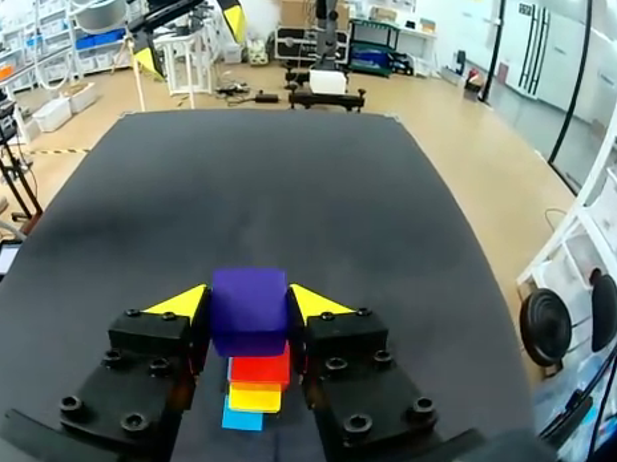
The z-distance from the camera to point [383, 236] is 0.363 m.
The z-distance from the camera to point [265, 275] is 0.112 m.
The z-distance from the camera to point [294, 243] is 0.341 m.
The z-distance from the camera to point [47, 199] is 1.232 m.
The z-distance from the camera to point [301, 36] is 2.831 m.
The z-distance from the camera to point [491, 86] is 3.122 m.
